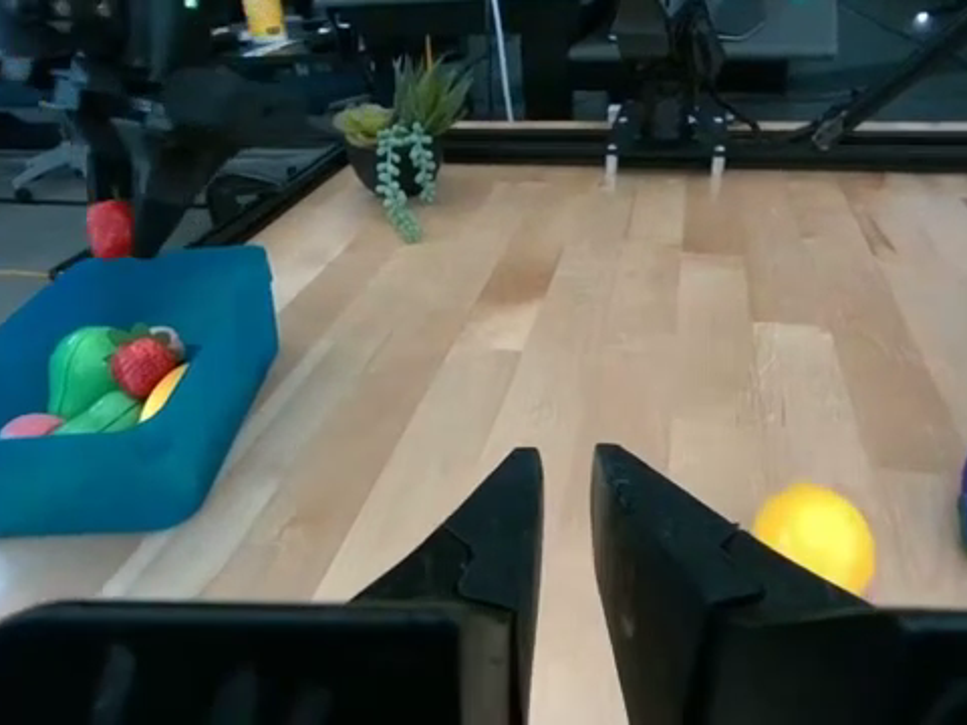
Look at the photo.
(1) If this image loads line by line from the top down, which of the yellow lemon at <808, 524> or the red strawberry at <111, 224> appears on screen first?
Solution: The red strawberry.
(2) Is the strip of image to the left of the yellow lemon narrower than the strip to its right?
Solution: No.
(3) Facing the lens head-on, would the yellow lemon be off to your right or left?
Solution: Left.
(4) If the left half of the photo were blacked out, could you still see the red strawberry at <111, 224>?
Solution: No.
